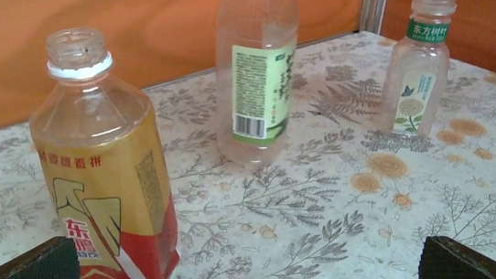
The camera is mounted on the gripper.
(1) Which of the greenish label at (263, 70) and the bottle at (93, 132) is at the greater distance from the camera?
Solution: Depth comparison of the greenish label at (263, 70) and the bottle at (93, 132): the farther is the greenish label.
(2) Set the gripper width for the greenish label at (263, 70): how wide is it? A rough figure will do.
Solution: The width of the greenish label at (263, 70) is 0.05 m.
